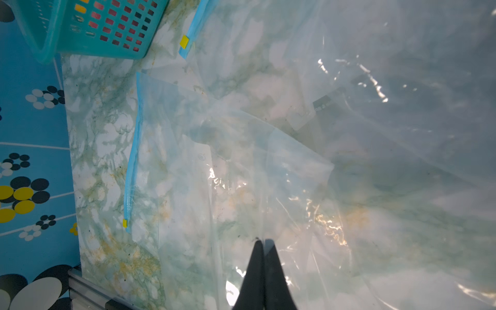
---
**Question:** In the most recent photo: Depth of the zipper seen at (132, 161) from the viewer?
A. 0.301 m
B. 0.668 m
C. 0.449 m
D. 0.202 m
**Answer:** A

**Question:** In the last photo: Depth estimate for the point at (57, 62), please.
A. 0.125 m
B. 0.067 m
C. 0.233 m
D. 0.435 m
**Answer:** D

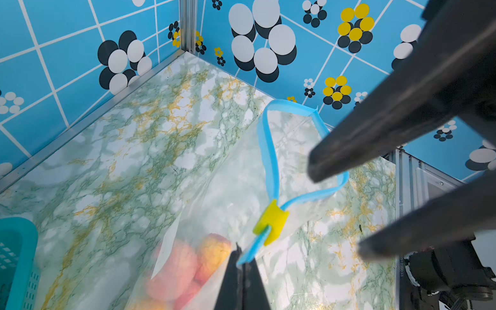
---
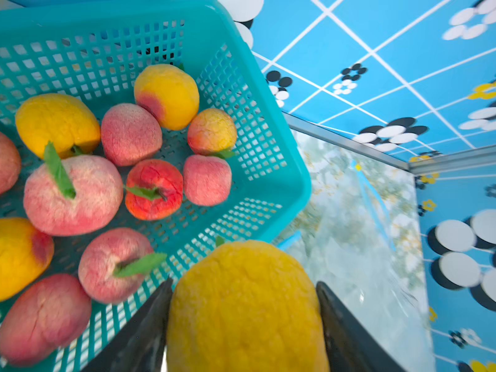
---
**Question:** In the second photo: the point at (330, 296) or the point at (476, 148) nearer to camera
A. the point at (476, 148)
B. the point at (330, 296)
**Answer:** B

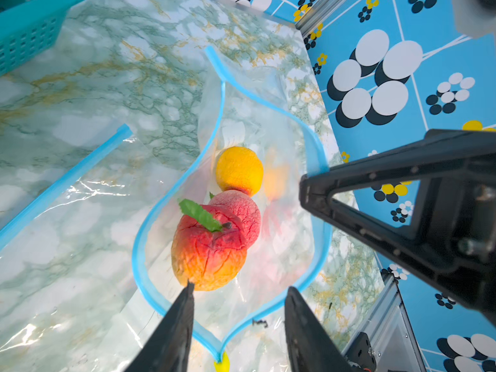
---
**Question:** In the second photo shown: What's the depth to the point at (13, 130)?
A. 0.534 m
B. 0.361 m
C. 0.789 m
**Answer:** B

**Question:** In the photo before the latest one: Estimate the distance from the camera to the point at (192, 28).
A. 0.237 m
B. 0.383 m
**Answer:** A

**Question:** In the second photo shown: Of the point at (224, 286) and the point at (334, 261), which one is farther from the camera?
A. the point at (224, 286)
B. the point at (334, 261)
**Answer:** B

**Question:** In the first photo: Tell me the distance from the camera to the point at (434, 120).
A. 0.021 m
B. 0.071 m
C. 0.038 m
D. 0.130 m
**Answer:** D

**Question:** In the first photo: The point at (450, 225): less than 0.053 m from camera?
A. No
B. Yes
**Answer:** A

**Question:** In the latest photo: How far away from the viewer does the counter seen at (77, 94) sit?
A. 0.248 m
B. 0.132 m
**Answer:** A

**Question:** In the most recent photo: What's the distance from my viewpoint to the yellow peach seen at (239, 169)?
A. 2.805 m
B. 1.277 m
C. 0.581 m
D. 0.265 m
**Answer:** D

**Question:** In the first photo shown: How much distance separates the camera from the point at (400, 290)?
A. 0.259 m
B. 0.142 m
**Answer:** B

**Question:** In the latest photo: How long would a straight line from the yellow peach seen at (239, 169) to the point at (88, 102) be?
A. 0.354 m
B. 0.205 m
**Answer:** B

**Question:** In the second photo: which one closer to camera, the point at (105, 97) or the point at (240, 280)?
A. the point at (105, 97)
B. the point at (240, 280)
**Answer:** B

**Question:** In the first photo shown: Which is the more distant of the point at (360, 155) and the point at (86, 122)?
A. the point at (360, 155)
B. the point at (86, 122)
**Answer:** B

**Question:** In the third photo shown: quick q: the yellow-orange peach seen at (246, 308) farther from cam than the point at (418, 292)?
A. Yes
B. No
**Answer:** B

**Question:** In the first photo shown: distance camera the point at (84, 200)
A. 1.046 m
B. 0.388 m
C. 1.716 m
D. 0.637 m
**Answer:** B

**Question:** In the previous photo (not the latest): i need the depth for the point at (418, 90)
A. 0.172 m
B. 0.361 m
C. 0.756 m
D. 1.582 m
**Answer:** B

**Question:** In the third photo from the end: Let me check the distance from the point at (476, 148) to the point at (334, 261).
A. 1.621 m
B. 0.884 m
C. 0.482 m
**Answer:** C

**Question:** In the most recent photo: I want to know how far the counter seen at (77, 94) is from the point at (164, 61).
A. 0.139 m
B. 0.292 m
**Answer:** A

